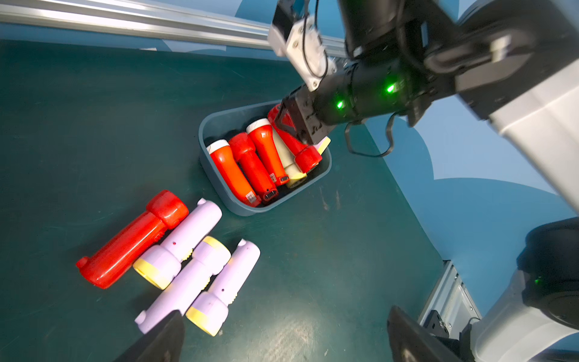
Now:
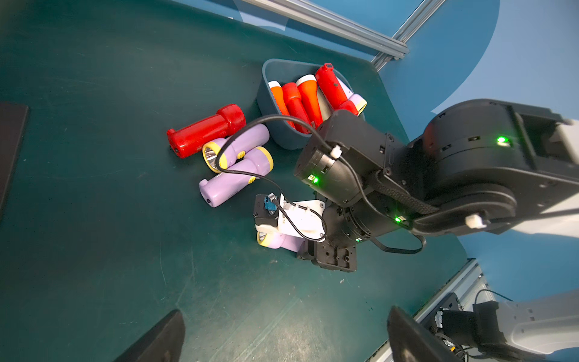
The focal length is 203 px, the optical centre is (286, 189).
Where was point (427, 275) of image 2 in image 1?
[406, 299]
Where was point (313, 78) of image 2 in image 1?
[266, 122]
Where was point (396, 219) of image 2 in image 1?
moved
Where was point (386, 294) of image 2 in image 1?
[369, 341]
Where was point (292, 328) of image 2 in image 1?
out of view
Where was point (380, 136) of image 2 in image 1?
moved
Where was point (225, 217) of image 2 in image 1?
hidden
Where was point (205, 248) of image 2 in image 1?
out of view
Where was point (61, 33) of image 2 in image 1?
out of view
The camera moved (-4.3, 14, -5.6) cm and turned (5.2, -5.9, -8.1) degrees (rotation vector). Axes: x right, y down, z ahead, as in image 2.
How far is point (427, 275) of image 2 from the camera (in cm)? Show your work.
Same point in image 1: (406, 299)
Lens distortion: small, but non-square pixels can throw off triangulation
Estimated depth ≈ 49.5 cm
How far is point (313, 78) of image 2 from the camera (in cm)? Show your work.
Same point in image 1: (266, 122)
Lens distortion: small, but non-square pixels can throw off triangulation
Estimated depth ≈ 43.5 cm
